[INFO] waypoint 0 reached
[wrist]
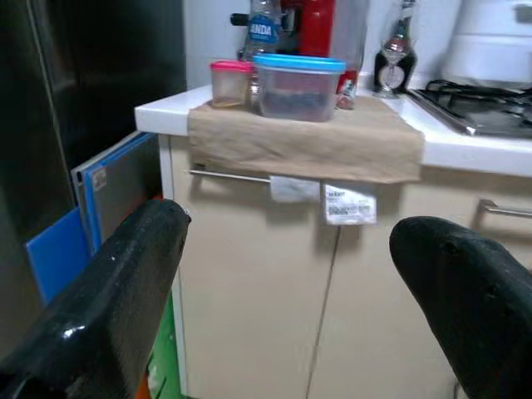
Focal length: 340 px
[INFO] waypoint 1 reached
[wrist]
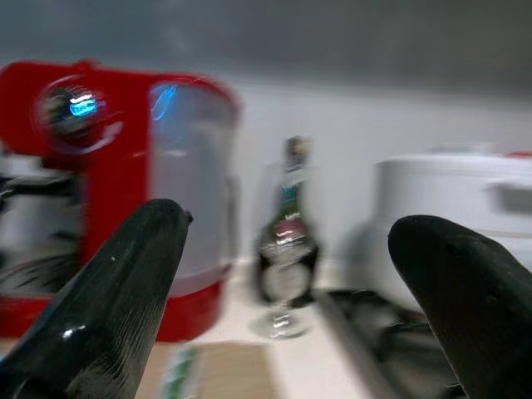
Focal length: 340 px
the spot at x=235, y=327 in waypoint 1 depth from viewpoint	0.394 metres.
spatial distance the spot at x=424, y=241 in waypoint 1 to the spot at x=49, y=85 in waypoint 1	0.357 metres.
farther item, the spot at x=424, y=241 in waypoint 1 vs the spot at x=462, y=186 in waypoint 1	The spot at x=462, y=186 in waypoint 1.
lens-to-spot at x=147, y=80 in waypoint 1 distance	0.332 metres.
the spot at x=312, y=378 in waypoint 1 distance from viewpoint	0.302 metres.
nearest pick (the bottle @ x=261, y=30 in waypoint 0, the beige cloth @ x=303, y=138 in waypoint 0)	The beige cloth.
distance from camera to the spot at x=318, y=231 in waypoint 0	0.565 metres.
